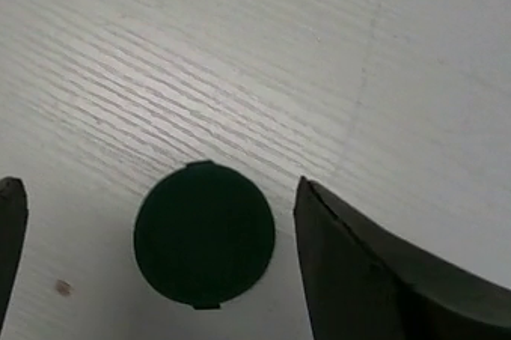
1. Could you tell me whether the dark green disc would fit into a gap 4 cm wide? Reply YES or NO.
NO
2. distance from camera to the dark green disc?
roughly 22.4 cm
